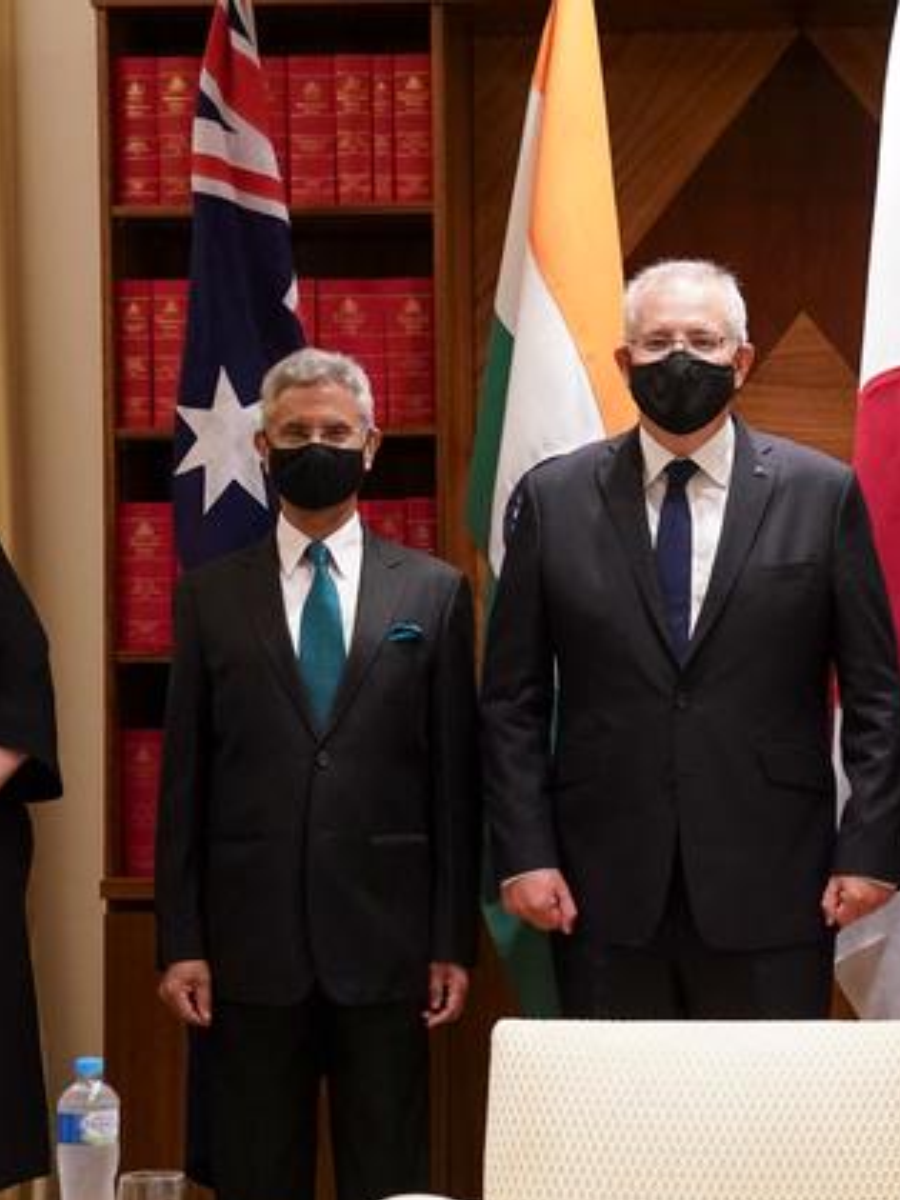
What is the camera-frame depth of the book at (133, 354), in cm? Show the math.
Edge pixels: (132, 278), (132, 431)
Physical size across the view ≈ 30.1 cm
Size in the image = 431 − 278 = 153 px
Focal length ≈ 2530 px
Distance from the camera = focal length × physical size / size in the image = 2530 × 30.1 / 153 = 497.7 cm
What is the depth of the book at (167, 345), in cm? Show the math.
Edge pixels: (165, 279), (165, 429)
Physical size across the view ≈ 29.6 cm
Size in the image = 429 − 279 = 150 px
Distance from the camera = focal length × physical size / size in the image = 2530 × 29.6 / 150 = 499.3 cm
